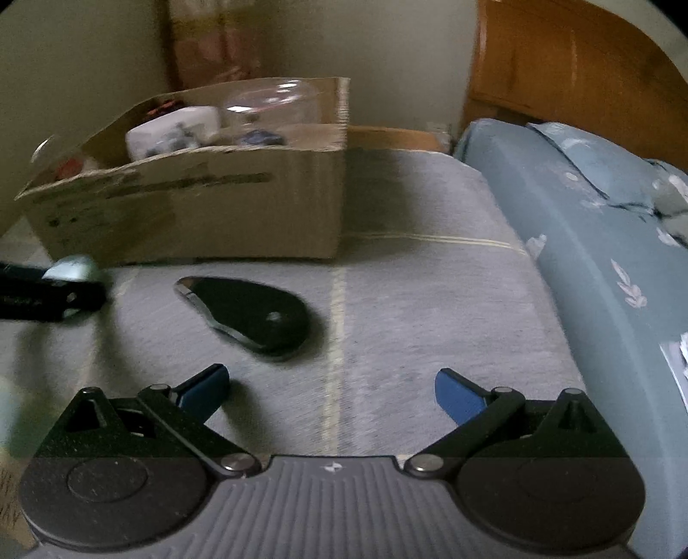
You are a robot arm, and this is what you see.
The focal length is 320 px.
farther item, the folded blue quilt at (602, 258) vs the spot at (326, 311): The folded blue quilt at (602, 258)
more distant: the spot at (282, 168) or the spot at (121, 143): The spot at (121, 143)
d(the folded blue quilt at (602, 258), the spot at (538, 72)): 748 mm
range to the spot at (538, 72): 688 mm
sensor-to-spot at (348, 28) distance: 786 mm
the spot at (354, 240) depth (from camera): 212 mm
the spot at (478, 231) distance from lens: 229 mm
3D dist the spot at (348, 28) to the spot at (478, 231): 1003 mm
